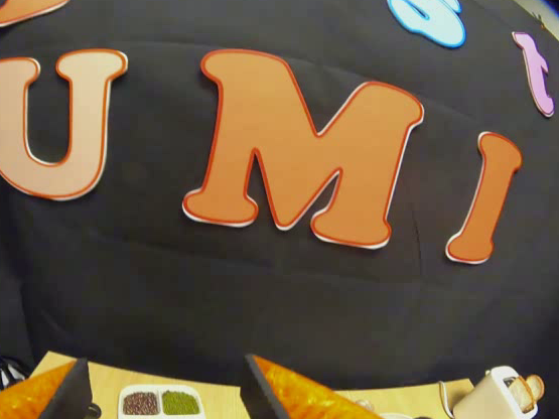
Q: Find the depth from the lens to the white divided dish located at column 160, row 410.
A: About 439 mm.
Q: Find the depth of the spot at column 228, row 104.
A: About 447 mm.
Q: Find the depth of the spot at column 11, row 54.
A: About 366 mm.
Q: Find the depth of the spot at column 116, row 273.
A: About 524 mm.
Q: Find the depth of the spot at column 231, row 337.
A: About 587 mm.
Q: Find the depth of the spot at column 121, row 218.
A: About 492 mm.
